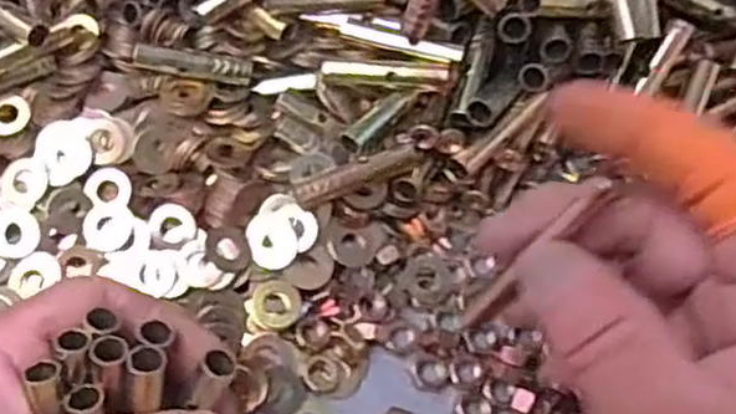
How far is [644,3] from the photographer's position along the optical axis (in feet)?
1.01

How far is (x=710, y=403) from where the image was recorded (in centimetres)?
19.5

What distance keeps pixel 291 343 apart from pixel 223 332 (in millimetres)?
23

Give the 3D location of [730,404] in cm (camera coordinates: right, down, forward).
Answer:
(7.4, 4.1, 19.5)

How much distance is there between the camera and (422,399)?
28.7 centimetres

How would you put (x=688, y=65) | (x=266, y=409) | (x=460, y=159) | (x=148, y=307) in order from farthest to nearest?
(x=688, y=65) > (x=460, y=159) > (x=266, y=409) > (x=148, y=307)

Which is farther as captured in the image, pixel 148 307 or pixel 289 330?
pixel 289 330

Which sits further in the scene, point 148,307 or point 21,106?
point 21,106

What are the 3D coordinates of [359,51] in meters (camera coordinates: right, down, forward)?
(-0.004, -0.057, 0.307)

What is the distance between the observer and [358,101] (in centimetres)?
30.4

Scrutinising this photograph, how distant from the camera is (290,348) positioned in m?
0.28

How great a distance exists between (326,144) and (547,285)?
0.10 m

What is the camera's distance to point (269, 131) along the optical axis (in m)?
0.30

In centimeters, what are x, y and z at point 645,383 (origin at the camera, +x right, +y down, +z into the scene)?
(5.9, 3.9, 20.0)

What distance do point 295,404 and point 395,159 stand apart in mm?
89

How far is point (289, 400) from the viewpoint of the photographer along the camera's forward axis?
0.27 metres

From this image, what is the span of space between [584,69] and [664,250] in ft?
0.32

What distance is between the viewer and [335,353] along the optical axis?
283mm

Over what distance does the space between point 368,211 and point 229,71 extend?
0.07 meters

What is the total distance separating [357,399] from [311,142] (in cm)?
8.9

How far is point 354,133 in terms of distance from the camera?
29.0 centimetres

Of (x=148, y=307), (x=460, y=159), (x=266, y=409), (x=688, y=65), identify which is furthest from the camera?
(x=688, y=65)
